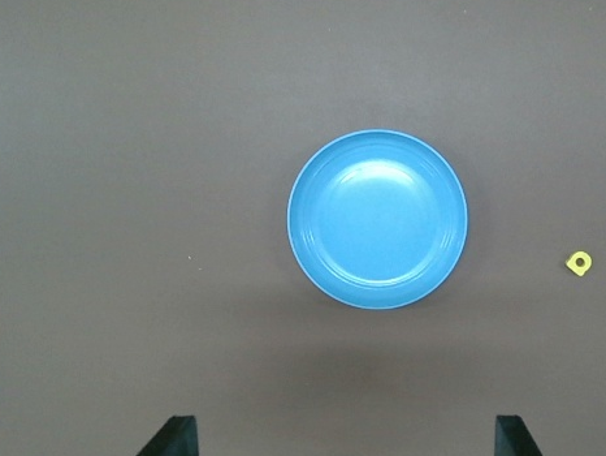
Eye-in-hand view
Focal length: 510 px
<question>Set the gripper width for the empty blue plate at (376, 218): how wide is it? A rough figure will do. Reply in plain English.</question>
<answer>To fit around the empty blue plate at (376, 218), the fingers should spread 20 cm.</answer>
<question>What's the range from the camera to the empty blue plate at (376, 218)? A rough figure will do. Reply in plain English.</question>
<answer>The camera sees the empty blue plate at (376, 218) at a depth of 57 cm.</answer>
